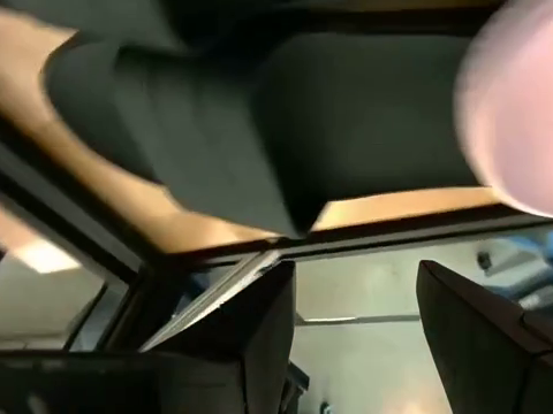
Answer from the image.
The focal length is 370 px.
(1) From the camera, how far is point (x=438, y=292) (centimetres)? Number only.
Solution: 8.2
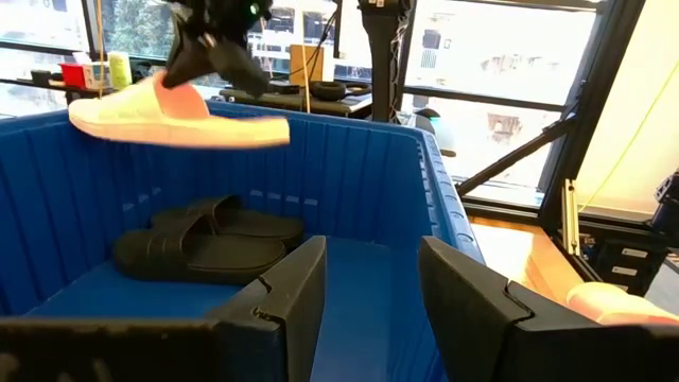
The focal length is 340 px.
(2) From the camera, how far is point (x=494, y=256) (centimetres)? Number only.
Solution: 61.4
